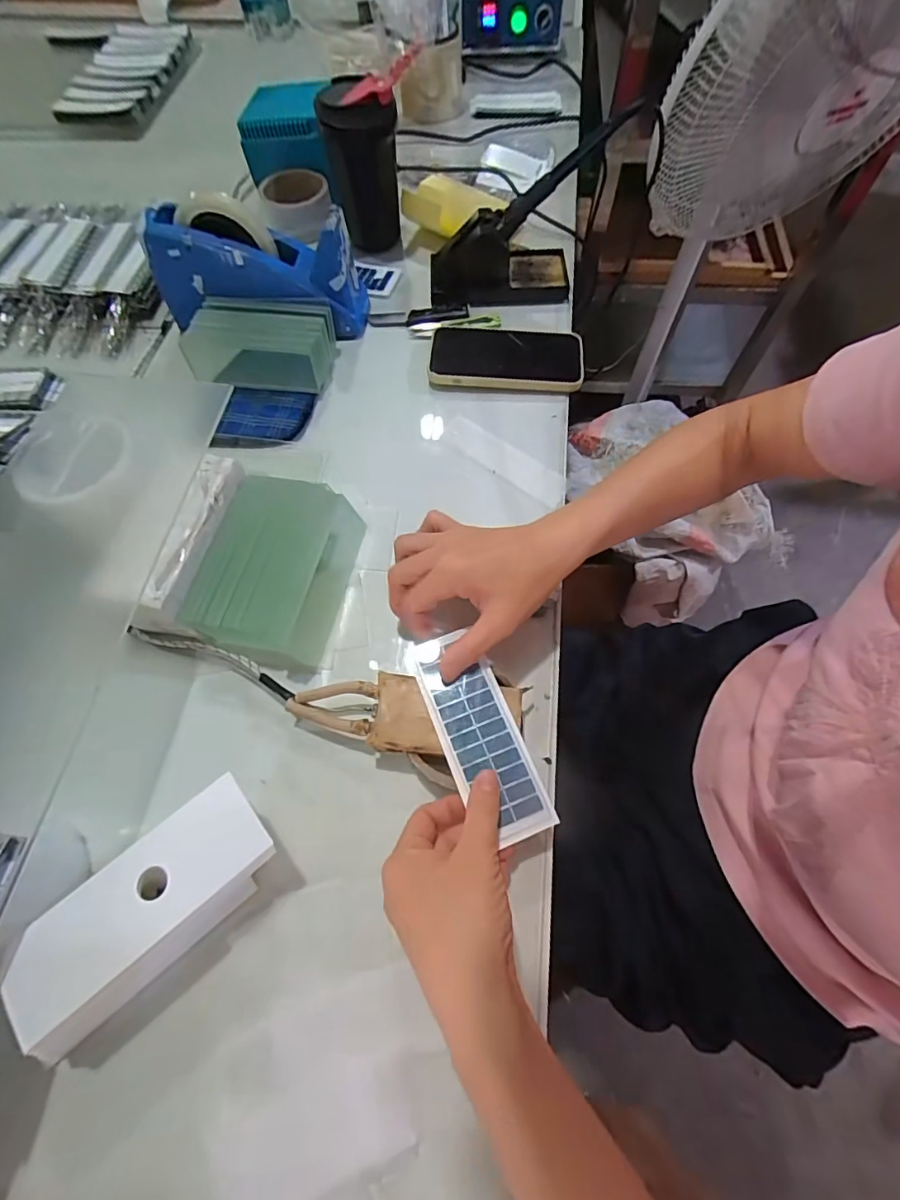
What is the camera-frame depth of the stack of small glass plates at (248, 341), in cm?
51.2
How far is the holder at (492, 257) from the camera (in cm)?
55.2
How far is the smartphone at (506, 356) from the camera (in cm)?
52.2
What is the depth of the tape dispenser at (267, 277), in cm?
51.5
